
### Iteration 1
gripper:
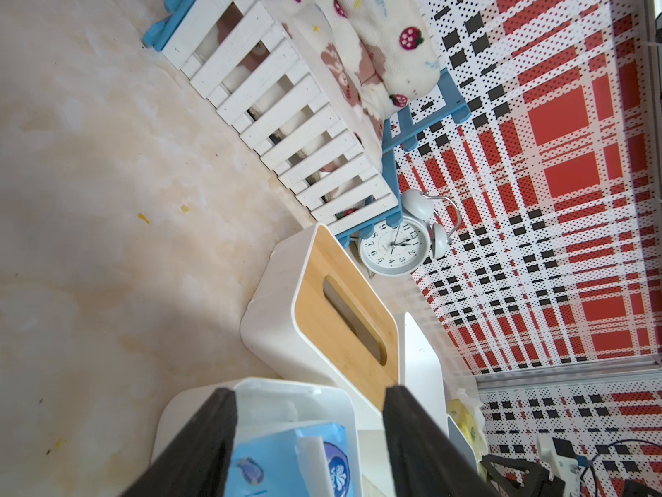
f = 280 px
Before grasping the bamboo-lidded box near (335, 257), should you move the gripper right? yes
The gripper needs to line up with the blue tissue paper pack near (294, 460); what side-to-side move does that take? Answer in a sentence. Relative to the jaws, the side-to-side position of the blue tissue paper pack near (294, 460) is 0.007 meters left.

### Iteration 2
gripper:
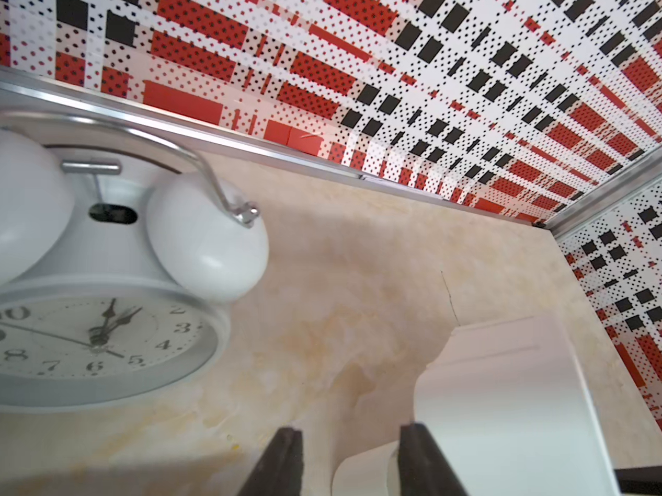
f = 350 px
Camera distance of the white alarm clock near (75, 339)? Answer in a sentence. The range from the camera to the white alarm clock near (75, 339) is 0.148 meters.
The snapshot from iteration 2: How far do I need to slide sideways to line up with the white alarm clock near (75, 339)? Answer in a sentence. The horizontal offset in the image from the tool tip to the white alarm clock near (75, 339) is 0.114 meters left.

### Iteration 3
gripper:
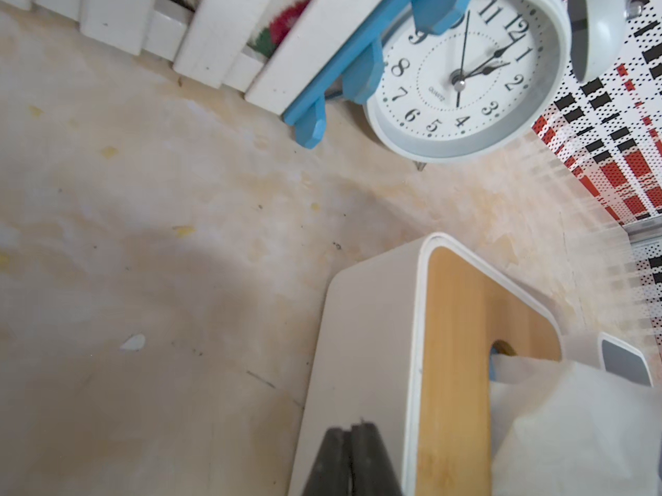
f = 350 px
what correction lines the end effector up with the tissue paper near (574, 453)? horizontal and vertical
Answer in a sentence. To point right at the tissue paper near (574, 453), I need to shift 0.074 meters right and 0.020 meters down.
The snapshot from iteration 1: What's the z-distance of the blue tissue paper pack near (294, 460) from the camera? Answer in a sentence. The image puts the blue tissue paper pack near (294, 460) at a depth of 0.147 meters.
